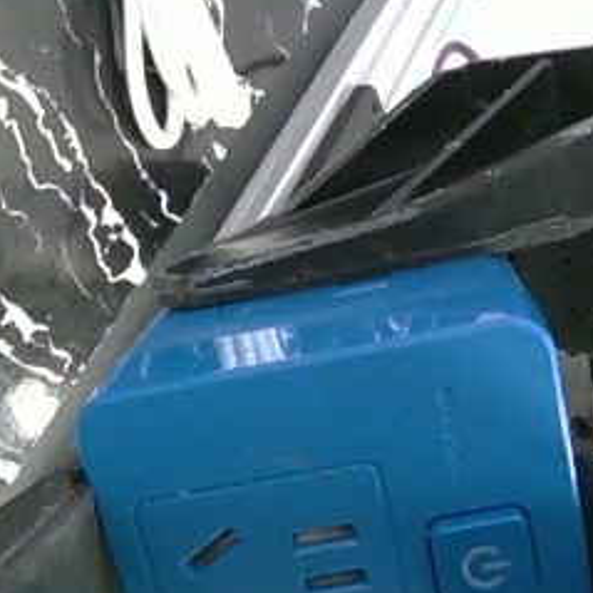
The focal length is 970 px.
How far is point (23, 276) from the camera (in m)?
0.371
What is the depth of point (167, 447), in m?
0.117
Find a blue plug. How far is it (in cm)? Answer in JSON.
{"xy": [331, 475], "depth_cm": 11.7}
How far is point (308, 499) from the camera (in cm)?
11.8
